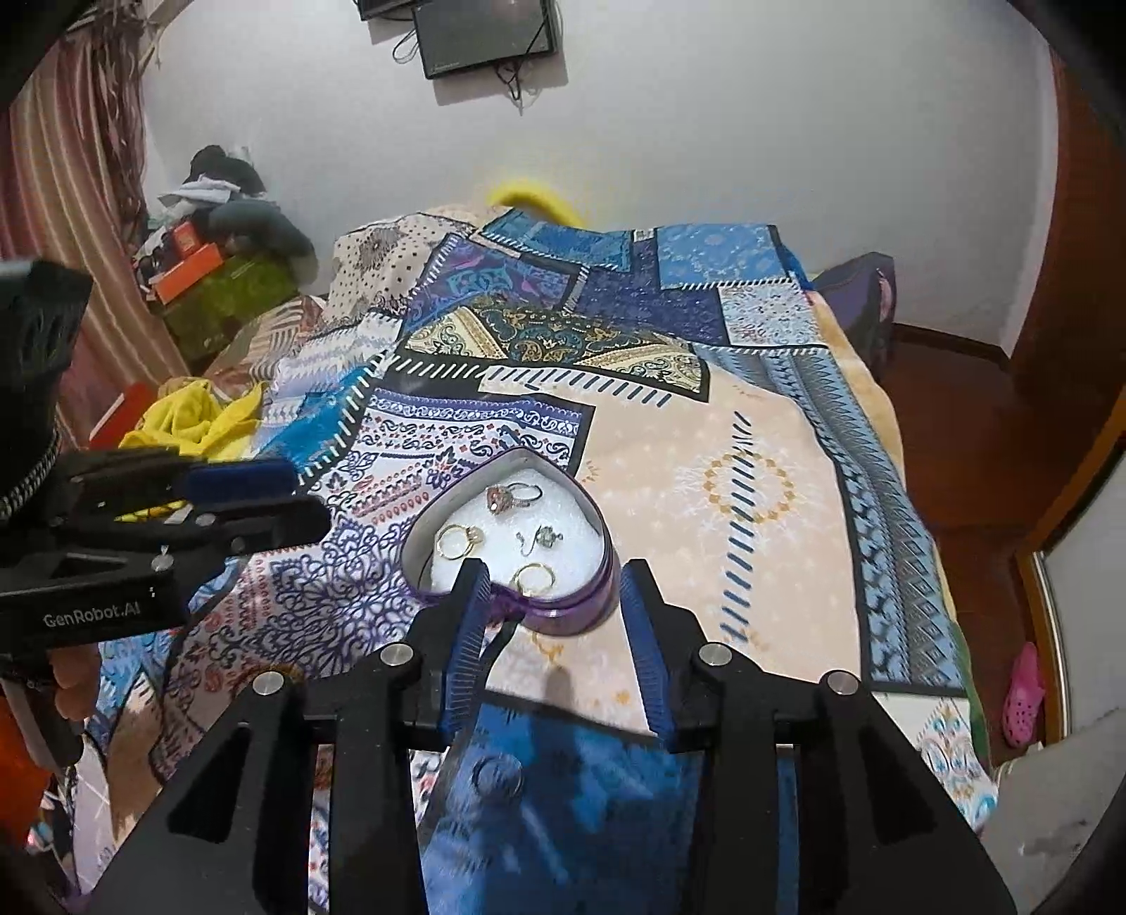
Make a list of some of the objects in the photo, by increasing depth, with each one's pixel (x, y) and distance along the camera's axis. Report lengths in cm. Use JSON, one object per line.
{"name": "purple heart-shaped box", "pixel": [573, 613], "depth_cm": 18.3}
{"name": "ring", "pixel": [500, 498], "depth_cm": 23.3}
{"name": "patchwork bedsheet", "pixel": [725, 432], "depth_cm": 27.1}
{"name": "yellow cloth", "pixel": [190, 419], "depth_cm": 54.4}
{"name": "dark purple bag", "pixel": [861, 292], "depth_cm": 97.1}

